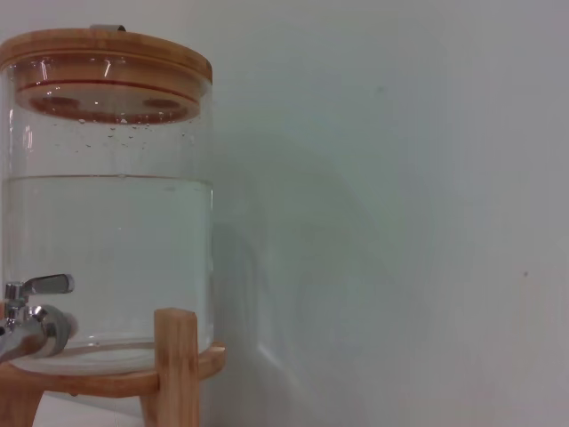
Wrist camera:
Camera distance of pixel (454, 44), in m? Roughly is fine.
I'd say 0.42 meters.
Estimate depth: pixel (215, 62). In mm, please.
536 millimeters.
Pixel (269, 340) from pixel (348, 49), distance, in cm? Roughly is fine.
Somewhere around 27 centimeters.
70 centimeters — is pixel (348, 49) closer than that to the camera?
Yep.
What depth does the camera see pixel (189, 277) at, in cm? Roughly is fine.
Pixel (189, 277) sits about 39 centimeters away.
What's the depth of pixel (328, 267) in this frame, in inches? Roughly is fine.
Pixel (328, 267) sits about 19 inches away.
